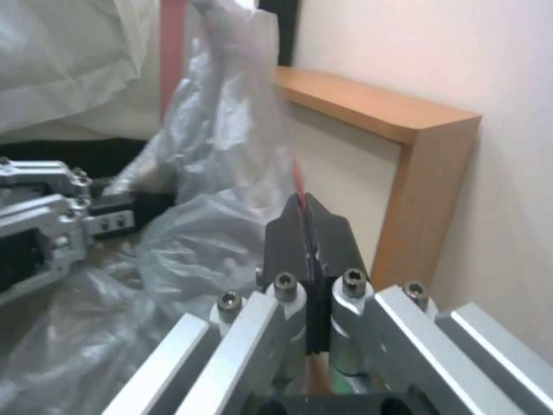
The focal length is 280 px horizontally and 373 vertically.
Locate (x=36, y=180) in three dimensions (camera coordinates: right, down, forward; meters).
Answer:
(-0.162, -0.013, 0.185)

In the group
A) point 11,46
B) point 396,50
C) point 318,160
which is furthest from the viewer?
point 396,50

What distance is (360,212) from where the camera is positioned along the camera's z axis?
355 mm

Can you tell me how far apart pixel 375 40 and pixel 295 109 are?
1.087 feet

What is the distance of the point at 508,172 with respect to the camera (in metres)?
0.483

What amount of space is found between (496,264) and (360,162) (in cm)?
37.6

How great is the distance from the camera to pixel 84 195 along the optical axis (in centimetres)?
19.5

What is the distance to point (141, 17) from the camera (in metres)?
0.333

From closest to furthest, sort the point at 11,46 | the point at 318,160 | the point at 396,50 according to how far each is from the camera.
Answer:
1. the point at 11,46
2. the point at 318,160
3. the point at 396,50

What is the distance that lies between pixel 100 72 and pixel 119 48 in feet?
0.101

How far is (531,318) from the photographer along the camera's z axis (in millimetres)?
490

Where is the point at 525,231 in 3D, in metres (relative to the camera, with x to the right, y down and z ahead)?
(0.432, 0.033, 0.480)

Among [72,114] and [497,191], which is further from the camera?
[497,191]

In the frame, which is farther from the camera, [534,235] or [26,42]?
[534,235]

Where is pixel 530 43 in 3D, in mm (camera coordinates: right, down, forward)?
(402, -194, 439)

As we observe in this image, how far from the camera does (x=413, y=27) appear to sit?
0.556 meters

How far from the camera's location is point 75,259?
0.585 feet

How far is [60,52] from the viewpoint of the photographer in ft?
0.957

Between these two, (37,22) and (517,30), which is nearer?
(37,22)

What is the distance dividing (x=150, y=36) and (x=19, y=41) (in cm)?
13.1

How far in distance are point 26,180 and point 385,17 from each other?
640 mm

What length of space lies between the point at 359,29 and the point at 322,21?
0.109m

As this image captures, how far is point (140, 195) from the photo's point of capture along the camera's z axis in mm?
199
